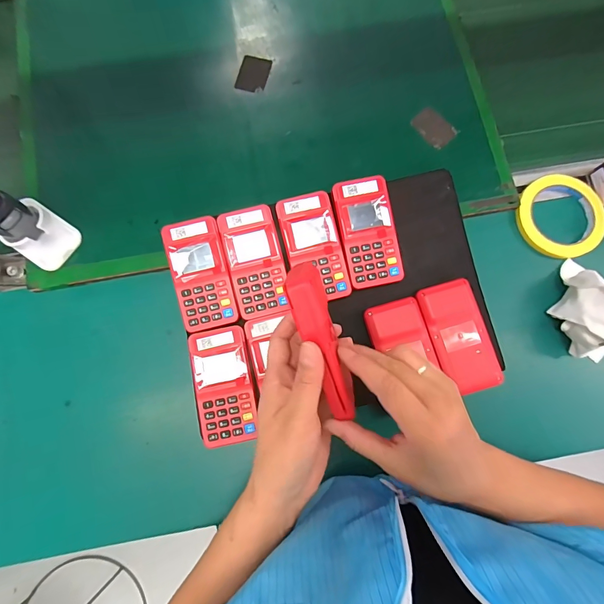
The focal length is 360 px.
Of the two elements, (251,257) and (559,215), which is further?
(559,215)

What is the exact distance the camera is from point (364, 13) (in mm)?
562

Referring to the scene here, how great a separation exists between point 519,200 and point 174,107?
74.8 cm

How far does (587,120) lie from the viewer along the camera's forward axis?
102.8cm

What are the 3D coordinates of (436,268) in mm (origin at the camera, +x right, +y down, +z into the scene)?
(161, -40, 432)

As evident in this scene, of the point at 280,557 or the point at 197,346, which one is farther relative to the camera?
the point at 197,346

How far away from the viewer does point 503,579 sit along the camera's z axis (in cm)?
20.2

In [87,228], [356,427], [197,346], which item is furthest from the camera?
[87,228]

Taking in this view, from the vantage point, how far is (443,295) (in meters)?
0.409

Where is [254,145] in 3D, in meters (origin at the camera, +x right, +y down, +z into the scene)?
(-0.061, -0.203, 0.469)

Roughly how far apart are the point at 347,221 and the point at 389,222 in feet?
0.158

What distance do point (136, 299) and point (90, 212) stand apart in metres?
0.119

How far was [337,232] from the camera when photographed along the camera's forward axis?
0.412 metres

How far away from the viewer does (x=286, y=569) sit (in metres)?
0.244

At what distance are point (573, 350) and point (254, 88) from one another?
52.2 centimetres

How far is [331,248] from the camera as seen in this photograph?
0.410 metres

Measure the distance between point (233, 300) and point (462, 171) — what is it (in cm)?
33.4

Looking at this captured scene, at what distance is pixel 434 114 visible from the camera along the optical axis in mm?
491

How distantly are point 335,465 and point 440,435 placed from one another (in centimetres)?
14.4

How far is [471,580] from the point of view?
19.8cm

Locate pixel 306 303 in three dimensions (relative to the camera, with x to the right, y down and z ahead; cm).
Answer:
(0.3, 0.1, 25.2)

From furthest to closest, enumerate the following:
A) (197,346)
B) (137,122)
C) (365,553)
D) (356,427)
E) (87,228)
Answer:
(137,122)
(87,228)
(197,346)
(356,427)
(365,553)

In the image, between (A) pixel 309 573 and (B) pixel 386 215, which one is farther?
(B) pixel 386 215
